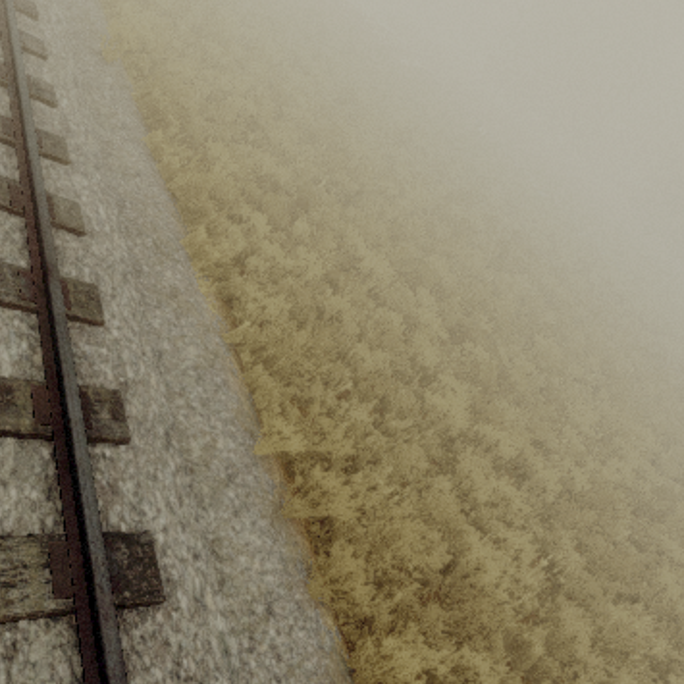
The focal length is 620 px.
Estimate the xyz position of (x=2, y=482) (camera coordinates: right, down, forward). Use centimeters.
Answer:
(-195, 81, 330)

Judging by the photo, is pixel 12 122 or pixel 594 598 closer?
pixel 12 122

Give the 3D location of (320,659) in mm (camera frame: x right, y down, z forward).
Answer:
(-182, 2167, 4340)

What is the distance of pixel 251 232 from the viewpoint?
847 cm

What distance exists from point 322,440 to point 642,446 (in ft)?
26.7

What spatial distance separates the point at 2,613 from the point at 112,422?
4.74 ft

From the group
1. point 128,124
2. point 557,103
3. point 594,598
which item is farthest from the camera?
point 557,103

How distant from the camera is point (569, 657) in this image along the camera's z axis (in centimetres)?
682

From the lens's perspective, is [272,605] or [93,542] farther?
[272,605]

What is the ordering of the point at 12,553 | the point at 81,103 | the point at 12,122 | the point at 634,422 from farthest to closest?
1. the point at 634,422
2. the point at 81,103
3. the point at 12,122
4. the point at 12,553

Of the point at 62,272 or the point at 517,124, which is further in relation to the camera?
the point at 517,124

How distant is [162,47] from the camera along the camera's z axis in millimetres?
10097

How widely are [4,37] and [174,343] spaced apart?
4.36m

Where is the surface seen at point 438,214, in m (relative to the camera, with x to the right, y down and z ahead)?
(2.31, -3.27, 16.18)

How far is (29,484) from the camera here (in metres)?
3.40

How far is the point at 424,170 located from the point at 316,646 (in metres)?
16.3

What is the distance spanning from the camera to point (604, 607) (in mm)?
7994

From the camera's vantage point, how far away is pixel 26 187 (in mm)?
4973

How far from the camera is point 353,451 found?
5927 millimetres

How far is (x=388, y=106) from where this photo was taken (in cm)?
2138
